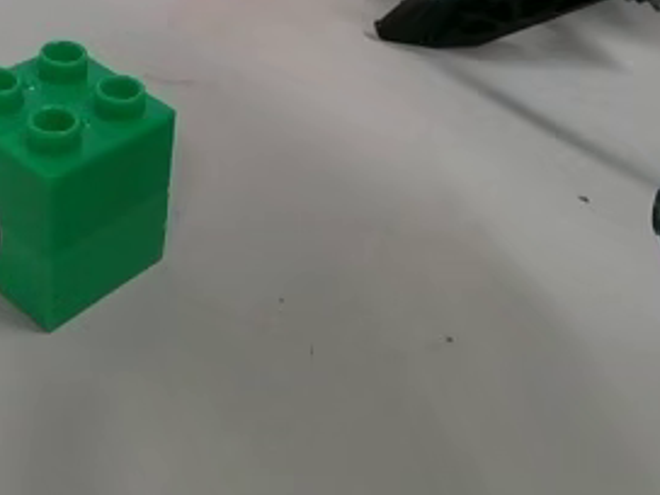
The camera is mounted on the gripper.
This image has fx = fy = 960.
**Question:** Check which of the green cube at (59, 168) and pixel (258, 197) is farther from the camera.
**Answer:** Pixel (258, 197).

